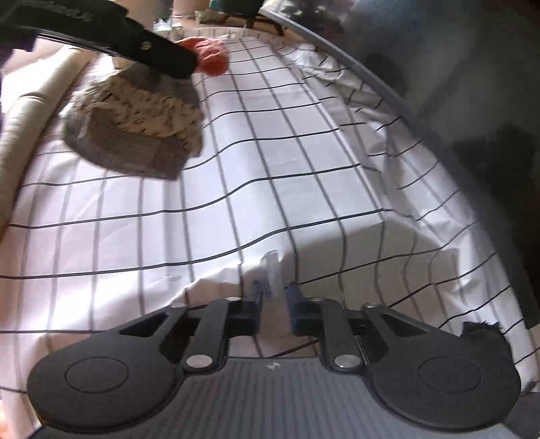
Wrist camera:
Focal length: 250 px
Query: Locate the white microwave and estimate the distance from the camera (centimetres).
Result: This photo doesn't show any white microwave.
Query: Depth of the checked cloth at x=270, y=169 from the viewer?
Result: Roughly 20.7 cm.
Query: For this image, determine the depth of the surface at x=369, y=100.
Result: Roughly 32.0 cm.
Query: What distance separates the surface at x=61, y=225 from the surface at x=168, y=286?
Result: Roughly 12.0 cm.
